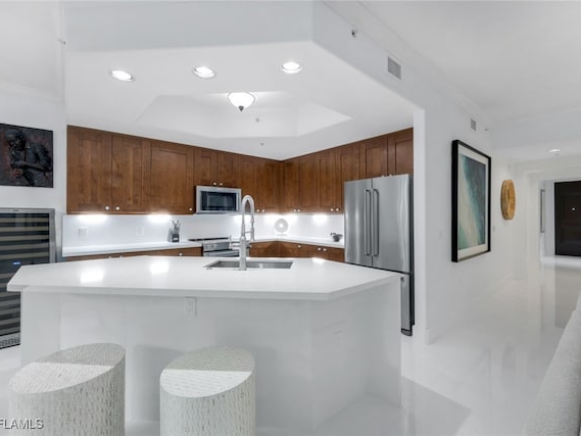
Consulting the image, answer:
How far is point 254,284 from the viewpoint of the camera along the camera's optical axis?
1748mm

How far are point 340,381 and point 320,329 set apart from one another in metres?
0.45

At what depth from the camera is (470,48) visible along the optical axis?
8.11ft

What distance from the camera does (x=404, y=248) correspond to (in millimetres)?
3183

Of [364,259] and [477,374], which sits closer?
[477,374]

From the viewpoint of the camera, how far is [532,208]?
19.9 feet

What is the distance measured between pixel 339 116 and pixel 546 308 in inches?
148

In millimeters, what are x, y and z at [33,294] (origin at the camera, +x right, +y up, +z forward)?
(-1580, -472, 1904)

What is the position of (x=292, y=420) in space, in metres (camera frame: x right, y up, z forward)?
(0.01, -1.22, 1.82)

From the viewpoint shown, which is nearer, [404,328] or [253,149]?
[404,328]

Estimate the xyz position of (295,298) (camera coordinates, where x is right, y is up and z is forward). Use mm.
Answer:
(29, -417, 1555)

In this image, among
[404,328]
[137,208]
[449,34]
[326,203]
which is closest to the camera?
[449,34]

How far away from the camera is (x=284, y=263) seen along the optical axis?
2.51 m

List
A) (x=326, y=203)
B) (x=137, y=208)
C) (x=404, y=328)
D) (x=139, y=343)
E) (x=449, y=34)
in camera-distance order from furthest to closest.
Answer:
1. (x=326, y=203)
2. (x=137, y=208)
3. (x=404, y=328)
4. (x=449, y=34)
5. (x=139, y=343)

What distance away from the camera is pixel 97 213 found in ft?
12.7

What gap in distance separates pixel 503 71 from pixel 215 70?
2723mm

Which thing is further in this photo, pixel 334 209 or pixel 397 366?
pixel 334 209

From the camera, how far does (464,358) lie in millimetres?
2647

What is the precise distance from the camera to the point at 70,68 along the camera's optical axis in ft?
7.22

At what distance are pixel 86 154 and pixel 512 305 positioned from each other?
5.90 metres

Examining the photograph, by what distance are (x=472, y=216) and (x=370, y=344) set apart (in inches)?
102

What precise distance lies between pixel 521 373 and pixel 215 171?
439 cm

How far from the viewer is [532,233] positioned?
20.2ft
